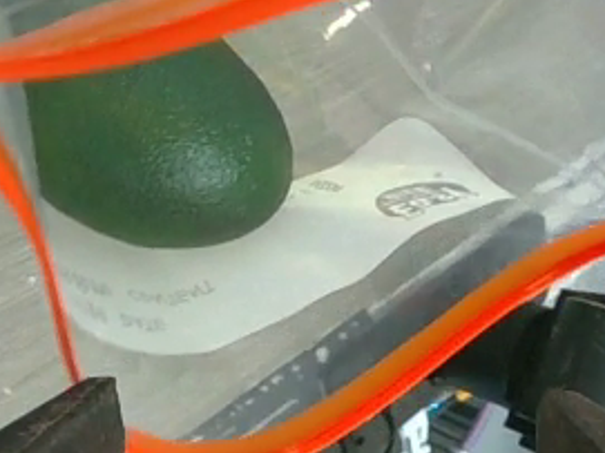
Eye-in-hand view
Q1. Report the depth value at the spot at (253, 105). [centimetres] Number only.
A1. 22.4

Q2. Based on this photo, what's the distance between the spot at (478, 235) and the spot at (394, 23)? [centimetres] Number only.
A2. 15.1

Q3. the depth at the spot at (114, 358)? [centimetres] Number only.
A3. 36.6

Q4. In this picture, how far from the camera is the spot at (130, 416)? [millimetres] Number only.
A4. 379

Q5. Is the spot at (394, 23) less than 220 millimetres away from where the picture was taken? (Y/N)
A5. N

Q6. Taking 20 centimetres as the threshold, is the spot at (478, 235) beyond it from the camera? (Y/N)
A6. Y

